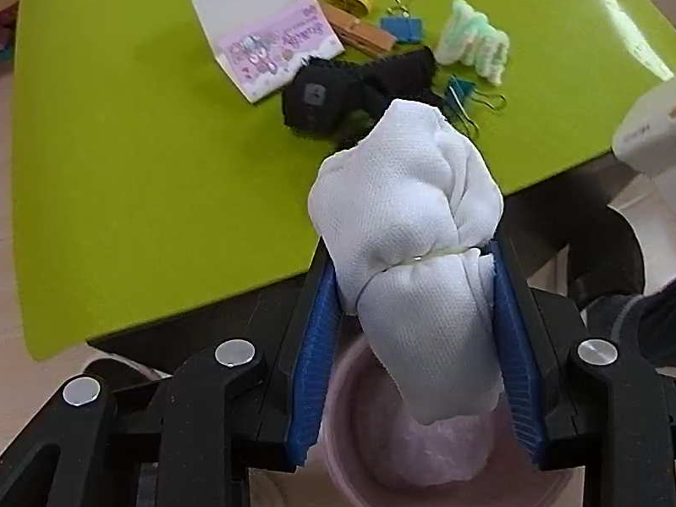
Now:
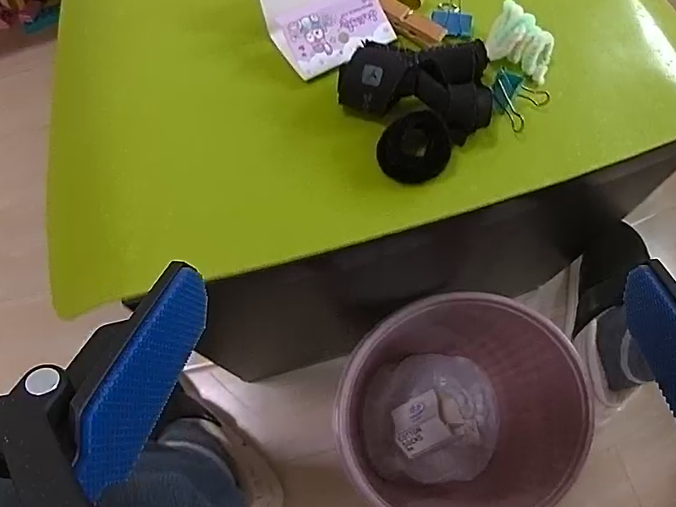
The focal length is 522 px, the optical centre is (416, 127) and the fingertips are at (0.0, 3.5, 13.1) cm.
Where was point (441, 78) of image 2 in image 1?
[386, 91]
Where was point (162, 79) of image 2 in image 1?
[112, 113]
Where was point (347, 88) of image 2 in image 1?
[291, 109]
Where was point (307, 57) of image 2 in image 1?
[252, 78]
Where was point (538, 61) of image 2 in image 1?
[492, 62]
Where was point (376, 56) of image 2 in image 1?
[319, 73]
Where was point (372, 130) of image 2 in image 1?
[322, 150]
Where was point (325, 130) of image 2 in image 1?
[276, 153]
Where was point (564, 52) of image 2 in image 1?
[523, 50]
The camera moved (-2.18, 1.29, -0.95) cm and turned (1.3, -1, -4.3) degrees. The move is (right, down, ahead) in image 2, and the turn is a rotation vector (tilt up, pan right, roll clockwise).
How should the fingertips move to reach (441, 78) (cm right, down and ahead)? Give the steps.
In image 1: (386, 91)
Lens distortion: small
With the camera's turn undone = (386, 91) rotated by (-1.3, 1, 4.3) degrees = (397, 101)
Parallax in x = 397 - 441 = -44 px
Pixels from centre = 397 - 416 = -19 px
Depth = (focal length * move right - pixels from centre * move ahead) / parallax = (522 * (-2.18) - (-19) * (-0.95)) / (-44) = (-1137.96 - 18.05) / (-44) = -1156.01 / (-44) = 26.3 cm
Right of the camera = (x - centre x) * depth / focal length = (441 - 416) * 26.3 / 522 = 1.3 cm
Down from the camera = (y - centre y) * depth / focal length = (78 - 127) * 26.3 / 522 = -2.5 cm
Offset = (right, down, depth) - fingertips = (1.3, -2.5, 26.3) - (0.0, 3.5, 13.1) = (1.3, -6.0, 13.2) cm
Between the fingers? no
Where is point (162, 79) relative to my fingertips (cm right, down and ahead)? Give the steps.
In image 1: (112, 113)
Lens distortion: too large to triangulate
Depth by eye ≈ 27.8 cm
Right of the camera ≈ -14.8 cm
Down from the camera ≈ -2.8 cm
Offset = (right, down, depth) - fingertips = (-14.8, -2.8, 27.8) - (0.0, 3.5, 13.1) = (-14.8, -6.3, 14.7) cm
Between the fingers? no
